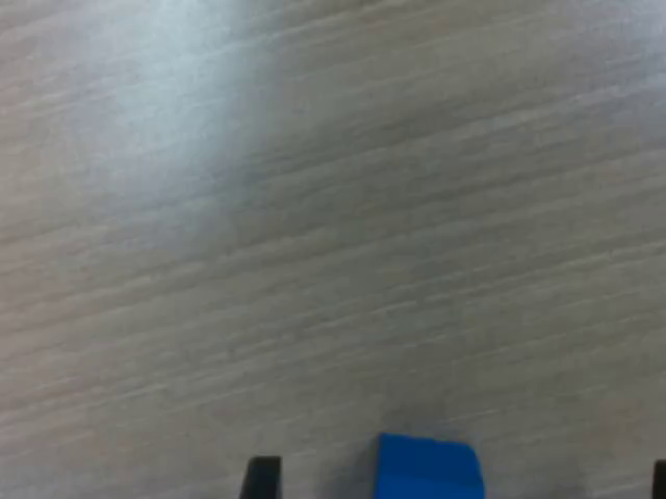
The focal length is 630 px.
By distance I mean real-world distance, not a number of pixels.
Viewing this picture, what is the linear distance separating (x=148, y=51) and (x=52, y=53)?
0.087ft

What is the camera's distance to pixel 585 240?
168mm

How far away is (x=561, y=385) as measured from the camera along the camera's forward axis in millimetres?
171

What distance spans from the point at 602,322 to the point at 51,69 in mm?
162

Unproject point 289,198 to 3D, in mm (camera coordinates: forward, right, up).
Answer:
(172, -11, 15)

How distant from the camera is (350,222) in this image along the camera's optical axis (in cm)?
17.2

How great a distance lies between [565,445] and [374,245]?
0.074 meters

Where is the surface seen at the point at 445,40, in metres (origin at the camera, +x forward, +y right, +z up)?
(0.167, 0.030, 0.055)

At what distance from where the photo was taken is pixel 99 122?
17.4cm

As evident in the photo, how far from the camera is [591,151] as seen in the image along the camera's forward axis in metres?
0.166

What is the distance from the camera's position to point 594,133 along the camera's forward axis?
0.166 meters

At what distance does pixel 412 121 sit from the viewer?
16.9 centimetres

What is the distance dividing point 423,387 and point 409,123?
0.071m

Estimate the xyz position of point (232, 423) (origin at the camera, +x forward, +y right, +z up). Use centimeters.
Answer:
(17.8, -2.8, -4.8)

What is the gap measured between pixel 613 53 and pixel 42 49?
0.494 ft

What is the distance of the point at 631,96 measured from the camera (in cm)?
16.4

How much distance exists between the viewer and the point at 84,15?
0.173 metres

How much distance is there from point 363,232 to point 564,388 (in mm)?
68
